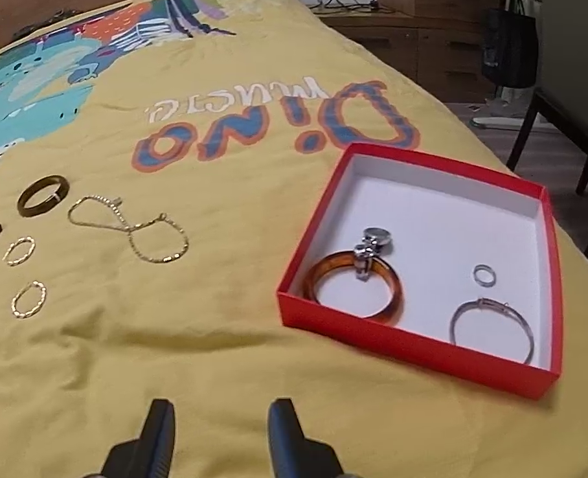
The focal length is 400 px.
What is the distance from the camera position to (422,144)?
474 mm

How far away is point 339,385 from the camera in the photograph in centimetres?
24.3

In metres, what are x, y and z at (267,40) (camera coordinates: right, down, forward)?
(-0.045, -0.501, 0.911)

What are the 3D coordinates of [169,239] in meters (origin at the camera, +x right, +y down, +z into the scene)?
(-0.114, -0.001, 0.356)

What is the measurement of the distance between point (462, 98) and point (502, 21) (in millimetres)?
518

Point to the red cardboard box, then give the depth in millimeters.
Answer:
[544,271], 293 millimeters

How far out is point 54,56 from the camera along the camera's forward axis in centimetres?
114.5

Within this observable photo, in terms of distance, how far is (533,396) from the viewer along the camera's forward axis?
0.730ft

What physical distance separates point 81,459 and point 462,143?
0.541 m

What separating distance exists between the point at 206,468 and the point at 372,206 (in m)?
0.274

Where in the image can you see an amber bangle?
(353, 284)

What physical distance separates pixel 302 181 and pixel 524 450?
314 millimetres

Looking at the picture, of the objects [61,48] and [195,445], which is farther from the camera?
[61,48]

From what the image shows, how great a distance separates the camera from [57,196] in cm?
42.5

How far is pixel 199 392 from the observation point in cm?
24.3

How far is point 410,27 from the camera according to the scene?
1.527 metres

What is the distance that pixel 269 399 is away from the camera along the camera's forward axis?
23.8cm

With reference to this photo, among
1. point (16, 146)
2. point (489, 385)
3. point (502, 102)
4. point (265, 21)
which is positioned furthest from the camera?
point (502, 102)

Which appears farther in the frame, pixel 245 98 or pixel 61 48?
pixel 61 48
